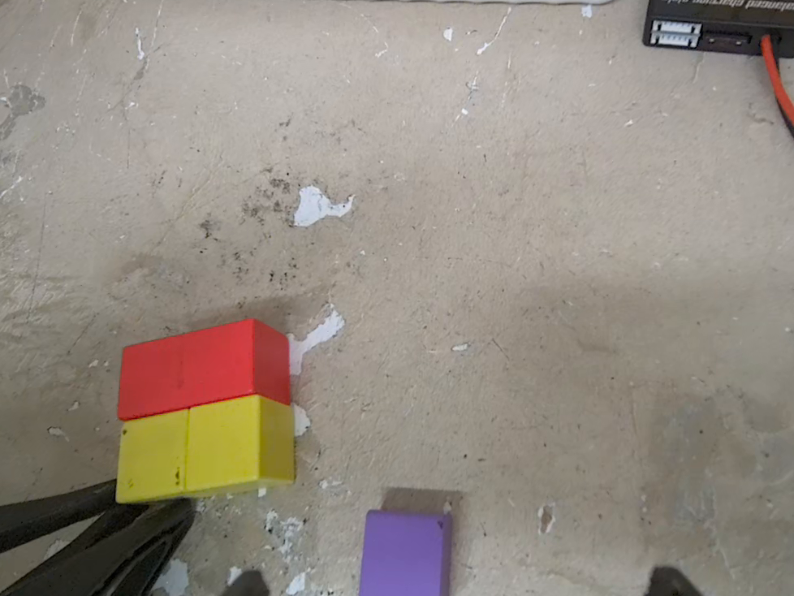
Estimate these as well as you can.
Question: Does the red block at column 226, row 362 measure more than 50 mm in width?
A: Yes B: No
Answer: B

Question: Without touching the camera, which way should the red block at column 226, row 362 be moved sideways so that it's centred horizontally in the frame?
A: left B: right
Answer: B

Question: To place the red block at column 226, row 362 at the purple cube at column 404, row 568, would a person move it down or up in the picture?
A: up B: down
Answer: B

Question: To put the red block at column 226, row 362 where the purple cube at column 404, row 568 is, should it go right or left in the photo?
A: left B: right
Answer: B

